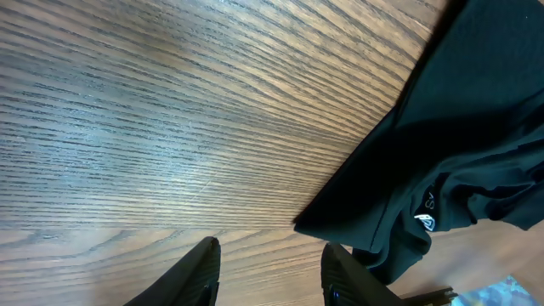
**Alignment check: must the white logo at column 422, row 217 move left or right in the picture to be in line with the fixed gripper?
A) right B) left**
B

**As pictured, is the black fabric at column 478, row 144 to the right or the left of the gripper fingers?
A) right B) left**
A

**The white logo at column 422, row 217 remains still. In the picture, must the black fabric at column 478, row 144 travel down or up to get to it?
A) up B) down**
B

